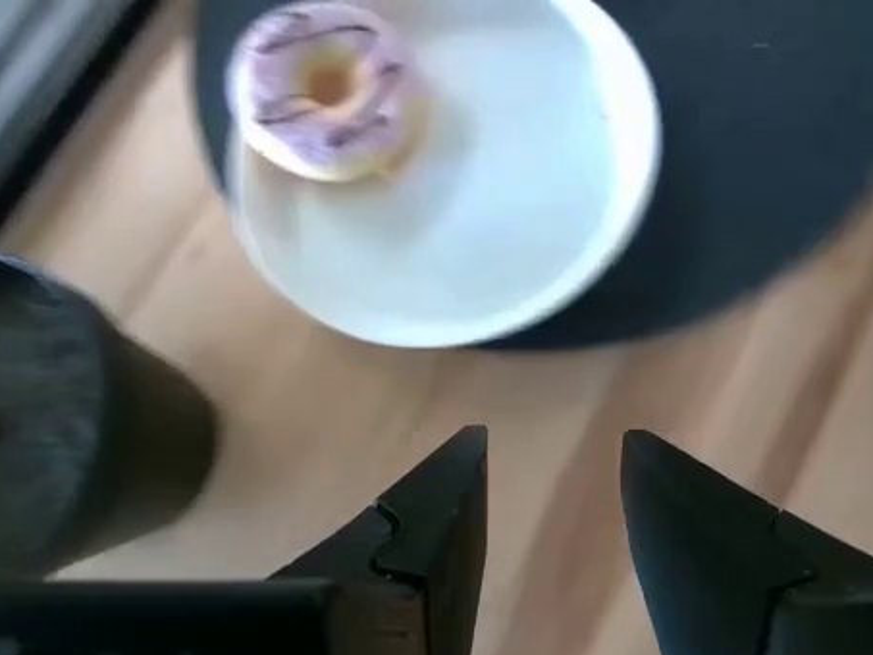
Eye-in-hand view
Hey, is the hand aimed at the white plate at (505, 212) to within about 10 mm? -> Nope.
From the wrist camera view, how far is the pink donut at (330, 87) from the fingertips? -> Roughly 234 mm.
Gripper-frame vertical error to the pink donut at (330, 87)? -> 72 mm up.
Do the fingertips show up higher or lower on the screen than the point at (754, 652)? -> Higher.
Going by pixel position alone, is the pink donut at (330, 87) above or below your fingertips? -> Above.
